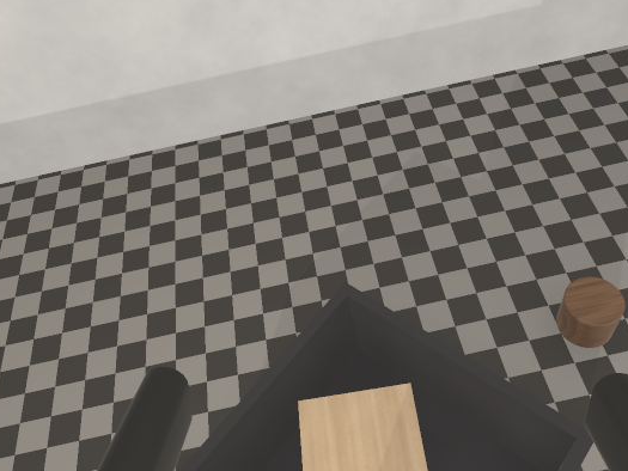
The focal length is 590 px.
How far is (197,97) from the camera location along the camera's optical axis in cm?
61.9

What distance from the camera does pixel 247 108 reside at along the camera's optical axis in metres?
0.64

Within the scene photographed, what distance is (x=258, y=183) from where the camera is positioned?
385mm

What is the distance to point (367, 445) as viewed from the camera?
0.22 m

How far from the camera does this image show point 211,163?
0.40 meters

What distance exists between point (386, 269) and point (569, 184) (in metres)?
0.12

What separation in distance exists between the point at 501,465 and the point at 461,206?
15.1 centimetres

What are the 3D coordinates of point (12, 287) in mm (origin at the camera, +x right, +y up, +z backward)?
(-183, -32, -367)

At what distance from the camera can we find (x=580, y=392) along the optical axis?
26.8 centimetres

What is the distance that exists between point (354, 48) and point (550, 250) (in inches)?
14.01

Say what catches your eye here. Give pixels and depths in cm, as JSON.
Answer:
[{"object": "cylinder", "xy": [590, 312], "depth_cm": 26.6}, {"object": "block", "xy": [365, 460], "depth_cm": 21.9}, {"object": "bin", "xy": [458, 413], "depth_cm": 26.6}]

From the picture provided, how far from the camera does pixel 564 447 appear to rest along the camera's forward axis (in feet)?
0.71

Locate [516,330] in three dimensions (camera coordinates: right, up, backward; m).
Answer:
(0.103, -0.048, -0.292)

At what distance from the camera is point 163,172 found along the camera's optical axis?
406 mm
